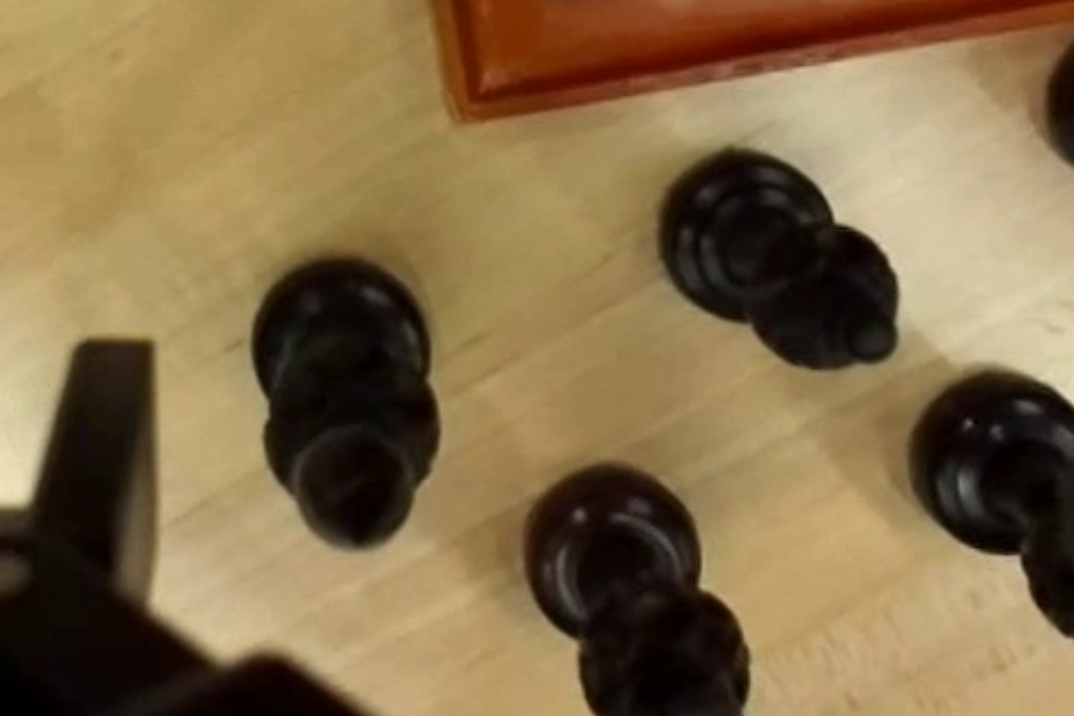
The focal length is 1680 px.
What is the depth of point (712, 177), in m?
0.282
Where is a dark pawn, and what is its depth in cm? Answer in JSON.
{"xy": [609, 540], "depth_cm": 28.7}
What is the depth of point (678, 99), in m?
0.286
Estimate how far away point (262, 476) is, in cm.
30.1
